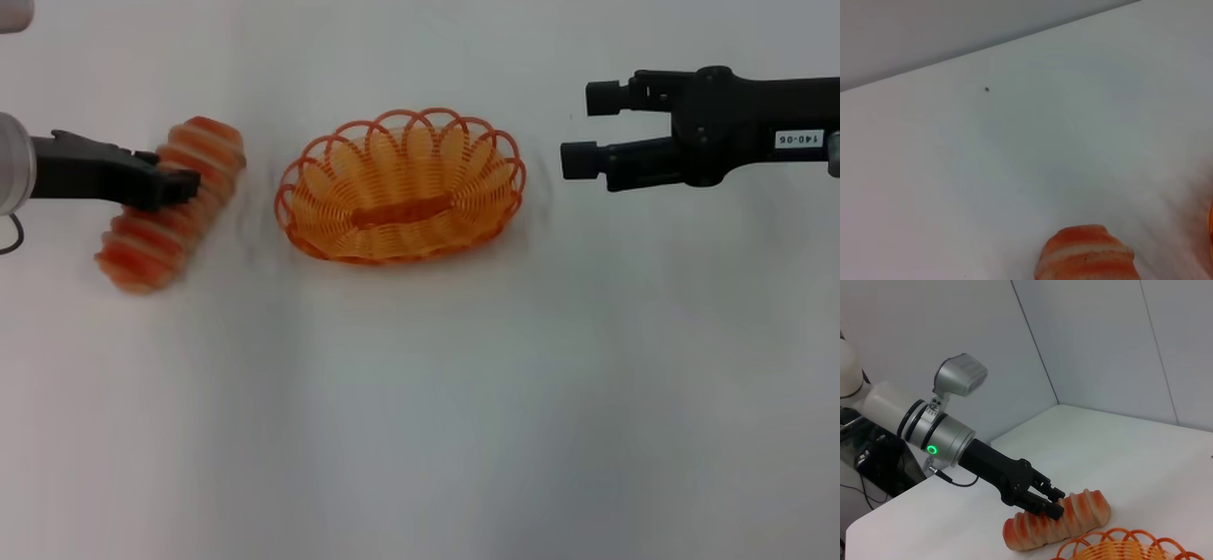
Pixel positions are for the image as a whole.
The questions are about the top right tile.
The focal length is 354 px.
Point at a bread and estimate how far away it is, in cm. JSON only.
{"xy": [1088, 253], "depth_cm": 20.5}
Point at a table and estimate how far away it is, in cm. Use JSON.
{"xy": [950, 117], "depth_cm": 31.5}
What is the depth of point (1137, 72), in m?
0.384
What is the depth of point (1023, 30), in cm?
40.2
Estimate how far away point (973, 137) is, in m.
0.303
